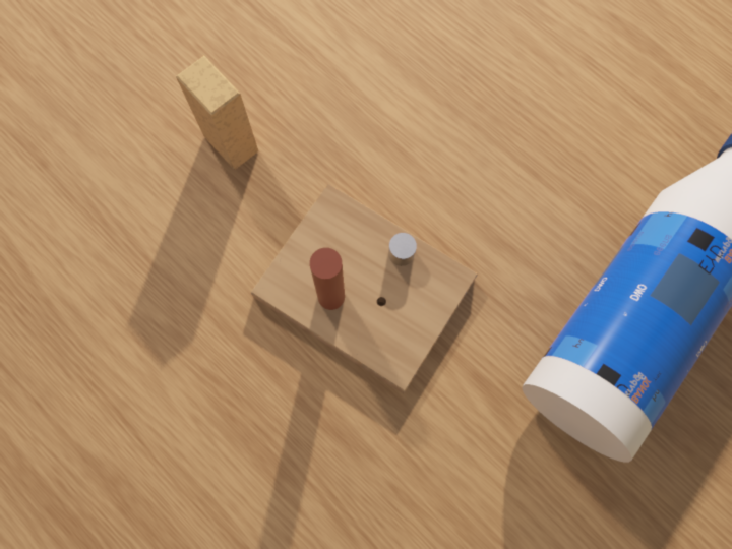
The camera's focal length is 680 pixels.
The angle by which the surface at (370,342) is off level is 0°.
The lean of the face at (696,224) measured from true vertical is 69°.
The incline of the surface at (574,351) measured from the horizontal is 48°.
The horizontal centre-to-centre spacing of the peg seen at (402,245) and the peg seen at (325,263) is 3.9 cm.
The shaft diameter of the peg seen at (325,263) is 1.3 cm.
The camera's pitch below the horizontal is 74°.
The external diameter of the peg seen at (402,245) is 1.2 cm.
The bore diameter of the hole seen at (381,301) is 0.5 cm.
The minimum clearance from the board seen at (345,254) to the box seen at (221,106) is 4.2 cm.
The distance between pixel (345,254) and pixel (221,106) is 8.7 cm.
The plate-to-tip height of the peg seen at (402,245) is 1.2 cm.
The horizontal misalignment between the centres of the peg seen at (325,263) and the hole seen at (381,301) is 2.3 cm.
